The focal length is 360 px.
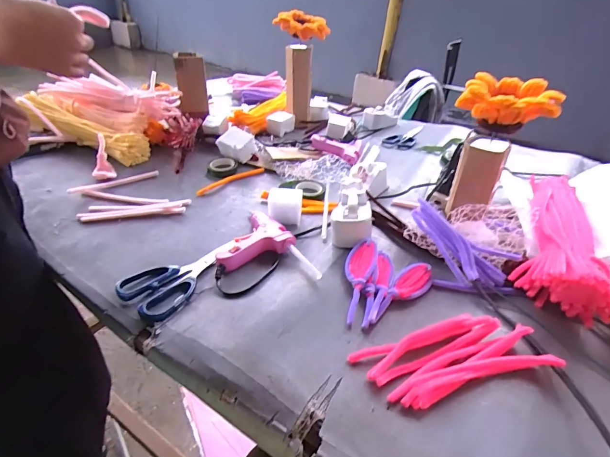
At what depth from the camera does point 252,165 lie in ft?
2.32

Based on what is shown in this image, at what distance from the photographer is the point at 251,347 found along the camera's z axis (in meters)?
0.35

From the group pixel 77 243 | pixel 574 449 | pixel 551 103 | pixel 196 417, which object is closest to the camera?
pixel 574 449

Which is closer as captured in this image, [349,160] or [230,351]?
[230,351]

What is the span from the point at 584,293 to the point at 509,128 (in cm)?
20.7

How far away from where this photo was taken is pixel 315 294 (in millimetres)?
411

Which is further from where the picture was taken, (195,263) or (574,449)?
(195,263)

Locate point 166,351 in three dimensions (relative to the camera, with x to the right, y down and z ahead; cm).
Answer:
(-13.6, 12.1, 35.1)

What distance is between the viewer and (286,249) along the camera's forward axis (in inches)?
18.83

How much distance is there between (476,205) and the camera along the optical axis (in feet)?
1.62

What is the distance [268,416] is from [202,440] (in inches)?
33.87

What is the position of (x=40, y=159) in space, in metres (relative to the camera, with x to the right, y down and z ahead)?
(-0.480, -0.125, 0.649)

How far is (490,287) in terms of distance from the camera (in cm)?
42.6

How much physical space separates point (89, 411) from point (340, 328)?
596mm

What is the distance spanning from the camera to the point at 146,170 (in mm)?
655

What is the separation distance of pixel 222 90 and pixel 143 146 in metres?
0.47

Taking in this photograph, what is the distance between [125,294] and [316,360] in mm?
227

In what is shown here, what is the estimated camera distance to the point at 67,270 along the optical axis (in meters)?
0.44

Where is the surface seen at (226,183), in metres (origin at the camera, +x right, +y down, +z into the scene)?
(-0.142, -0.082, 0.645)

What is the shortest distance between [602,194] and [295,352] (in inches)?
21.52

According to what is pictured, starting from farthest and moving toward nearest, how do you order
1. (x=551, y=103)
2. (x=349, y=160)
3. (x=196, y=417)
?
(x=196, y=417) → (x=349, y=160) → (x=551, y=103)

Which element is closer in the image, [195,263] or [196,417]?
[195,263]

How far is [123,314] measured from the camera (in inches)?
15.36
